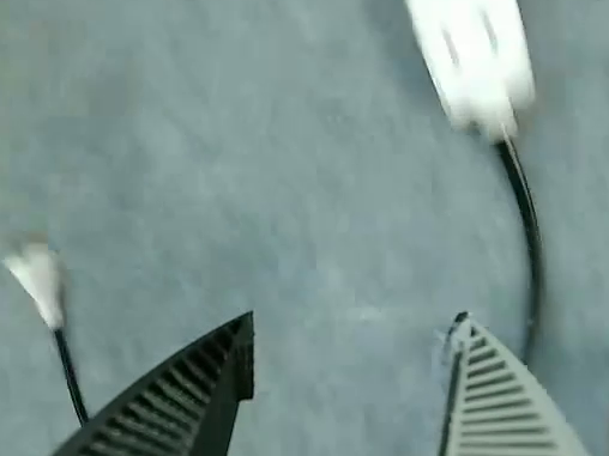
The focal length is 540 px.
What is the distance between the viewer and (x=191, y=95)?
0.757 ft

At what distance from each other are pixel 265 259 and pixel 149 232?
6.2 centimetres

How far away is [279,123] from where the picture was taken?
8.63 inches

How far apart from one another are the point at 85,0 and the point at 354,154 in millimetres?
139

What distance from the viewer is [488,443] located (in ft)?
0.28

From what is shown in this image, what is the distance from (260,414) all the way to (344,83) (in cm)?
15.4

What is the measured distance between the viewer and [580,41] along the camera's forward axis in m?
0.18

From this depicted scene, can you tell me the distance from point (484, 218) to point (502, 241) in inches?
0.40

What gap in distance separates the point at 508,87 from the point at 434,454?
145 millimetres

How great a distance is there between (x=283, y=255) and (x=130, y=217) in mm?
81

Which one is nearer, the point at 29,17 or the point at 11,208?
the point at 29,17

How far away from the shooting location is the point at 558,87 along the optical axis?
0.18 metres

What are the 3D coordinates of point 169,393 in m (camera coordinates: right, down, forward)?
(-0.025, 0.030, 0.098)

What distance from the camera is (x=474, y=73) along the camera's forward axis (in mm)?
176

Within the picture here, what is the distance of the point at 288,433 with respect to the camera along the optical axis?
0.816 feet

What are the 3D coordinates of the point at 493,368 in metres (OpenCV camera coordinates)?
(0.036, 0.027, 0.106)

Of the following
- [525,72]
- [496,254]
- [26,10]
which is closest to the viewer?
[525,72]

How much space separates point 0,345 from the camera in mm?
314

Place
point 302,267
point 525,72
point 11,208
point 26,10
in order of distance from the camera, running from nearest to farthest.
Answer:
point 525,72 < point 302,267 < point 26,10 < point 11,208

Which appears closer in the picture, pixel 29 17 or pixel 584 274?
pixel 584 274

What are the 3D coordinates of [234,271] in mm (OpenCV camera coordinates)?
(-32, 19, 242)

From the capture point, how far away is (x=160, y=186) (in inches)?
9.74
